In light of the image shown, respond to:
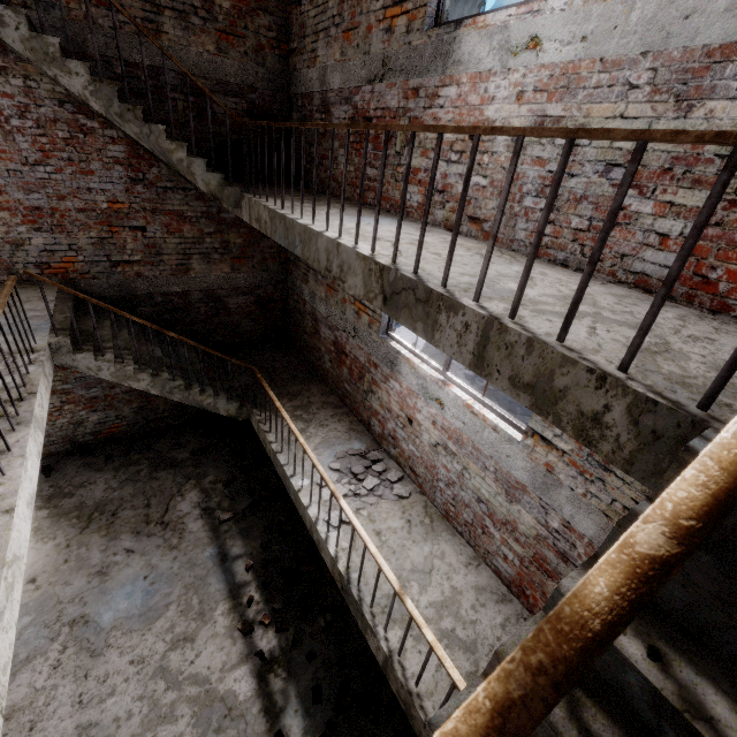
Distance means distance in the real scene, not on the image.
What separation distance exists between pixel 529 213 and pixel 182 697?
6.60 metres

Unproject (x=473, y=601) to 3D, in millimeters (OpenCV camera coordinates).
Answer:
(1168, 2586, 4086)

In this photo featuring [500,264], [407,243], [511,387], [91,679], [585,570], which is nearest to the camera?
[585,570]

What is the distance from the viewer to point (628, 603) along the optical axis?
1.66 feet

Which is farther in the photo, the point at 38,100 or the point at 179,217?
the point at 179,217

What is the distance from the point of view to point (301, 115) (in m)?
6.39

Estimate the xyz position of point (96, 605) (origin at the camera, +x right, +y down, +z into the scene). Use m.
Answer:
(-3.85, 3.34, 5.21)

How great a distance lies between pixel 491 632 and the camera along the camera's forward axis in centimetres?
383

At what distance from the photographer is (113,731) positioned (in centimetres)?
414

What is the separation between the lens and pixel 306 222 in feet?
11.4

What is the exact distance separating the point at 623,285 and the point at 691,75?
1.25m

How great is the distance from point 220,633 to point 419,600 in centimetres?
303

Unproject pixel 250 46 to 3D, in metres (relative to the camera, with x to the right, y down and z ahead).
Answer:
(-1.93, -5.26, 6.03)

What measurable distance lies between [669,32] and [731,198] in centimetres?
110

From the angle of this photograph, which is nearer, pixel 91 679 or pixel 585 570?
pixel 585 570

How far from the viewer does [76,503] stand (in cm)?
653

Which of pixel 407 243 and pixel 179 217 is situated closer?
pixel 407 243

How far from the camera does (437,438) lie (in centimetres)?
484

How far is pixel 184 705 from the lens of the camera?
14.5ft

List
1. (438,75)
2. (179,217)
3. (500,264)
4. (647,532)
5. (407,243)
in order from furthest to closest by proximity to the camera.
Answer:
1. (179,217)
2. (438,75)
3. (407,243)
4. (500,264)
5. (647,532)

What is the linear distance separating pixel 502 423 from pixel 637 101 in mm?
2838

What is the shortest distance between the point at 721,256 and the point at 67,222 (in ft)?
26.3

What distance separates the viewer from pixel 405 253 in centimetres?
282
